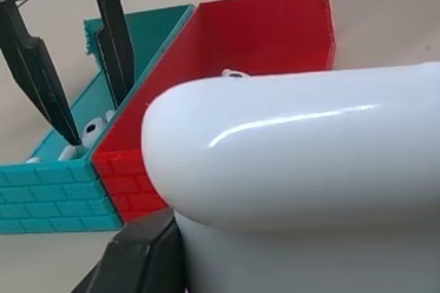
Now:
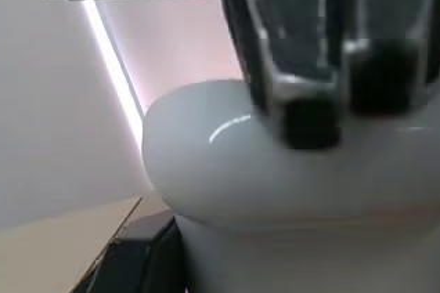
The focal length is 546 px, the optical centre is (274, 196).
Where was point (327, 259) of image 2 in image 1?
moved
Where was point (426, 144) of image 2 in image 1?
moved
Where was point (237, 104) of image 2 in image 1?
moved
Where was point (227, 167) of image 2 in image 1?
moved
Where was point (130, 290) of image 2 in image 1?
on the gripper
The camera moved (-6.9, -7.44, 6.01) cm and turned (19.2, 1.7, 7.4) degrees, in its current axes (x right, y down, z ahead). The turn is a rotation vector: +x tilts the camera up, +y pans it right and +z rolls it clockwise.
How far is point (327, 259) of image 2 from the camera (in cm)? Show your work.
Same point in image 1: it moved, so can't triangulate
Depth ≈ 8.4 cm
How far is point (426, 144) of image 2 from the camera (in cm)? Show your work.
Same point in image 1: it moved, so can't triangulate
Depth ≈ 6.7 cm
